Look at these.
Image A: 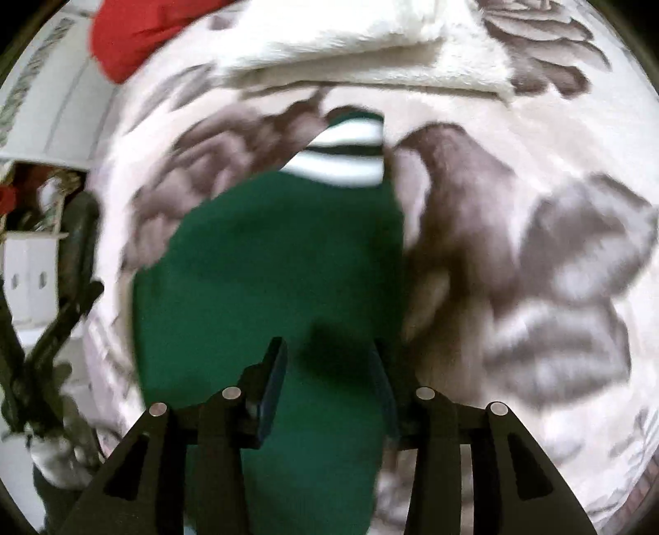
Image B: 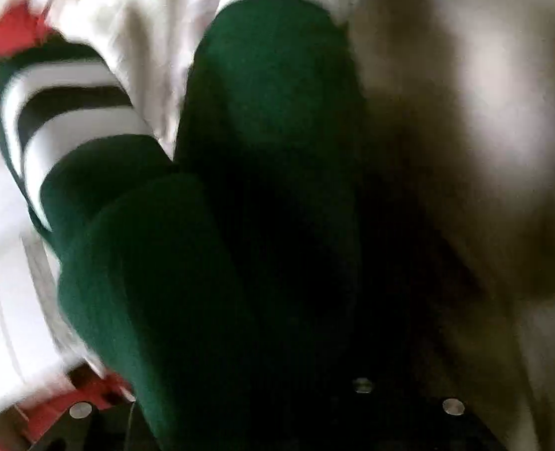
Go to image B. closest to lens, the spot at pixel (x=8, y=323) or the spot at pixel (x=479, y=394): the spot at pixel (x=479, y=394)
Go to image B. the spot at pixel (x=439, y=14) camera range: 0.085 m
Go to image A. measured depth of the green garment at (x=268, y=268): 0.192 m
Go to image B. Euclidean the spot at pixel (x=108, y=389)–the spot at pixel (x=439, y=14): 1.937 m
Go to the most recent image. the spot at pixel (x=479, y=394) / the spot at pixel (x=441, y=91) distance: 0.145 m
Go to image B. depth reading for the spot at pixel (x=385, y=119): 0.126 m
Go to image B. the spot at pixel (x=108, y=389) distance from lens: 1.380 m
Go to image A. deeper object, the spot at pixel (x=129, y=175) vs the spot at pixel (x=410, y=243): the spot at pixel (x=129, y=175)
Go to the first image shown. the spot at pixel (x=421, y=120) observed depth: 0.172 m
